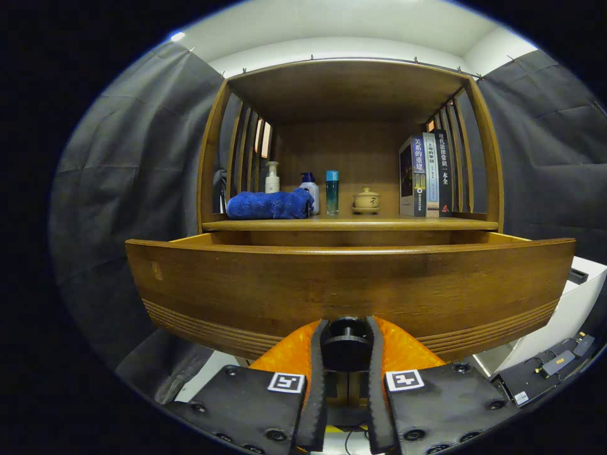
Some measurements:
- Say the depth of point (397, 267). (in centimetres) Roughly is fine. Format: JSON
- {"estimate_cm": 14}
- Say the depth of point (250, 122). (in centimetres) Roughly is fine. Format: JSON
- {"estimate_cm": 53}
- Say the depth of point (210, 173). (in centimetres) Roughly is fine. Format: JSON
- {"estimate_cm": 39}
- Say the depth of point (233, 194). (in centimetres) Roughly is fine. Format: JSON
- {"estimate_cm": 49}
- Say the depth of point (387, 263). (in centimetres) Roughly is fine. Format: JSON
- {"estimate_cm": 14}
